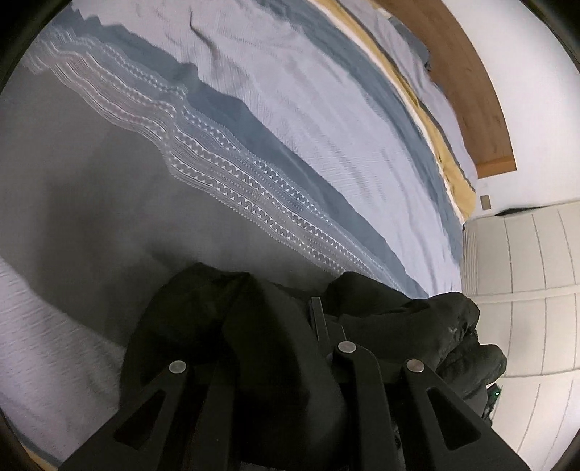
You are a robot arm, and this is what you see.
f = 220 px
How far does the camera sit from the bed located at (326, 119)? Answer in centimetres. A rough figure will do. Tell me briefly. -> About 29 centimetres.
